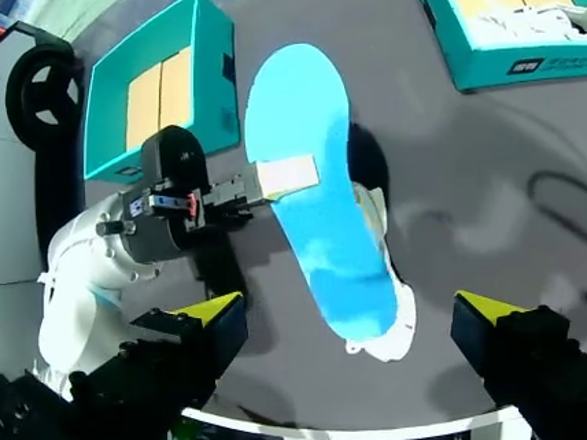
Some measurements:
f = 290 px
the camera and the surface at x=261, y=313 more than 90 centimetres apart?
No
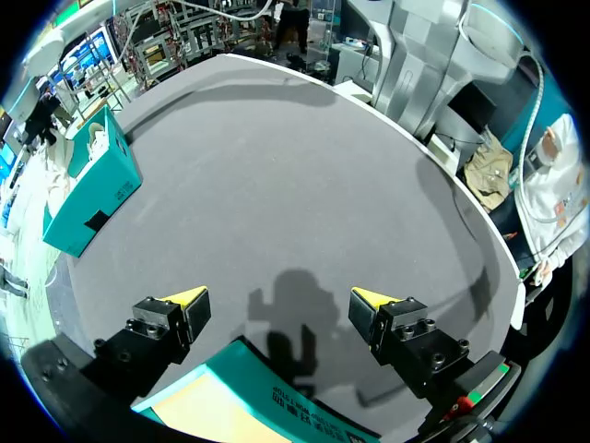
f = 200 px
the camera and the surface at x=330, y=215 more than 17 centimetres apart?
Yes
